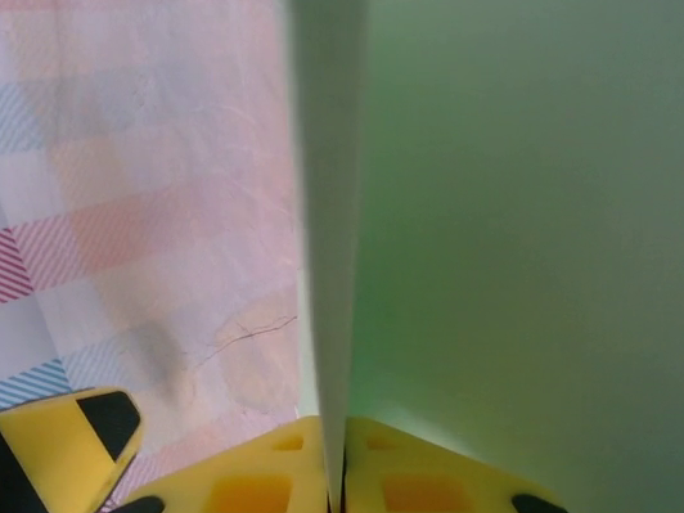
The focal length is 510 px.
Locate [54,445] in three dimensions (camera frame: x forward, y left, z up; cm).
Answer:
(19.5, 11.3, -7.4)

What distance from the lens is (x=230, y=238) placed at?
0.137 m

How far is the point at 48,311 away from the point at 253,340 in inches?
19.05

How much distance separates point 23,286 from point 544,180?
662mm

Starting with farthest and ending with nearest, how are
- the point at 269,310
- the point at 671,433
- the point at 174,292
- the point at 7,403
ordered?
the point at 7,403 → the point at 174,292 → the point at 269,310 → the point at 671,433

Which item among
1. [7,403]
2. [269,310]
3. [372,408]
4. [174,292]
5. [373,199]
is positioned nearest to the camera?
[373,199]

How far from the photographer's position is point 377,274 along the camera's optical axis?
0.312ft

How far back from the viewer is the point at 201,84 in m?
0.123

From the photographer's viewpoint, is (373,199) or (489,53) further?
(373,199)

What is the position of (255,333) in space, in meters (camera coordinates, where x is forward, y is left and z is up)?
(0.145, 0.025, -0.022)

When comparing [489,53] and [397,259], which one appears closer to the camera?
[489,53]

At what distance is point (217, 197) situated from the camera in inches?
5.34

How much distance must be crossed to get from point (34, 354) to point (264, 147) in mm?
614

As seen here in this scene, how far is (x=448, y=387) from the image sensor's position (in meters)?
0.090

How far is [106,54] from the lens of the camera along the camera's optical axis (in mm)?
165

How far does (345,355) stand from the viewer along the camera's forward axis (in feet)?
0.206

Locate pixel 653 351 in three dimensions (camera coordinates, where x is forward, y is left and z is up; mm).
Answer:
(61, -37, -11)

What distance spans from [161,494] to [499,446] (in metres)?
0.054

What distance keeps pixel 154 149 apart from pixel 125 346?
165 mm

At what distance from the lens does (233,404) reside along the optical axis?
178 mm

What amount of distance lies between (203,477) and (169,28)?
0.356 ft

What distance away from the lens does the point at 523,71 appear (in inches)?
2.43

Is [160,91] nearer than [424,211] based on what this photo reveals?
No
